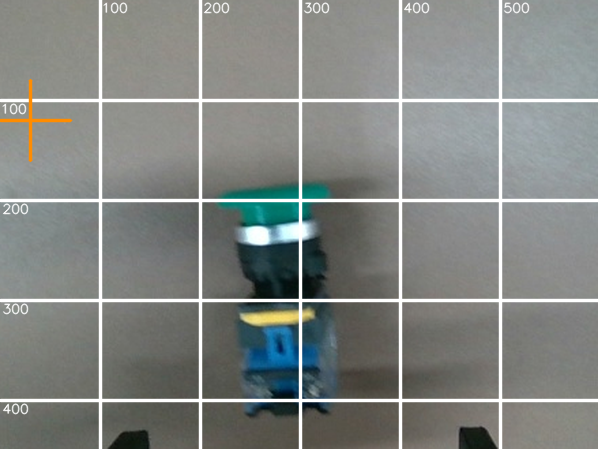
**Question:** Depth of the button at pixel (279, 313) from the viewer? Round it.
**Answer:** 18 cm

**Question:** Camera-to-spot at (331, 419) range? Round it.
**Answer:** 22 cm

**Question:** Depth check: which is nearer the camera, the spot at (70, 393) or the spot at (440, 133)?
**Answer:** the spot at (440, 133)

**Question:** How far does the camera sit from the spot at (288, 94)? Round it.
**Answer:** 21 cm

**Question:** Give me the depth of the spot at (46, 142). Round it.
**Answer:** 23 cm

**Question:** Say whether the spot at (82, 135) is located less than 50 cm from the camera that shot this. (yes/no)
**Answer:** yes

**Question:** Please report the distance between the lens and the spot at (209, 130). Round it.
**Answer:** 22 cm

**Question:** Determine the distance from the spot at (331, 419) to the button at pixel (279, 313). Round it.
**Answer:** 7 cm

